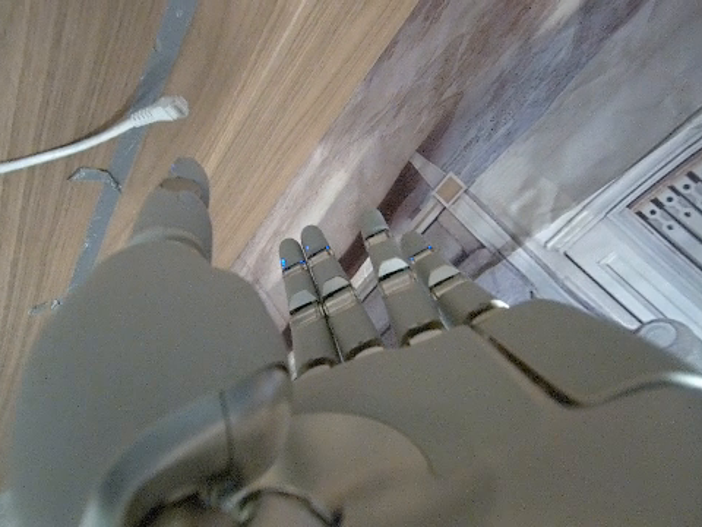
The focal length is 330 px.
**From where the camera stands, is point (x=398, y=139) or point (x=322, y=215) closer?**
Point (x=398, y=139).

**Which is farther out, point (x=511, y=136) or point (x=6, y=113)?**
Point (x=511, y=136).

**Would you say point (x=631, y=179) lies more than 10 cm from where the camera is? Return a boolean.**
True

